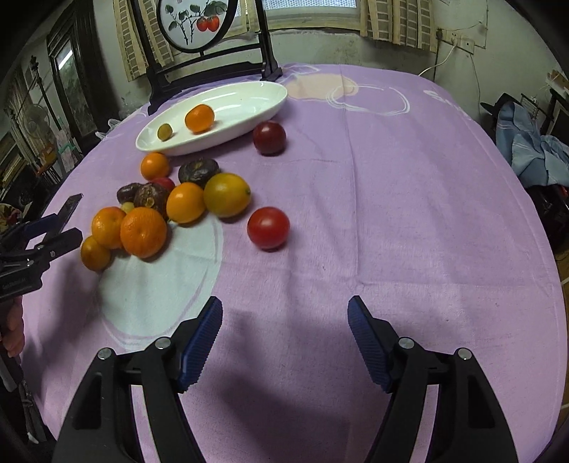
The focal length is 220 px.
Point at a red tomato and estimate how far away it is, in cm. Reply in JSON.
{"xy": [267, 225], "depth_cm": 14.4}
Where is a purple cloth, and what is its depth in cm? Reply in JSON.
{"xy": [408, 213], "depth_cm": 16.3}
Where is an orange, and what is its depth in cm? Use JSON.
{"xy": [143, 227], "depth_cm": 15.2}
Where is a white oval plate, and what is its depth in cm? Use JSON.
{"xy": [242, 105], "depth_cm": 33.2}
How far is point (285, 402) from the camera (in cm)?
10.3
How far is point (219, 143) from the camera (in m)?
0.24
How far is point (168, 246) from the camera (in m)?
0.18
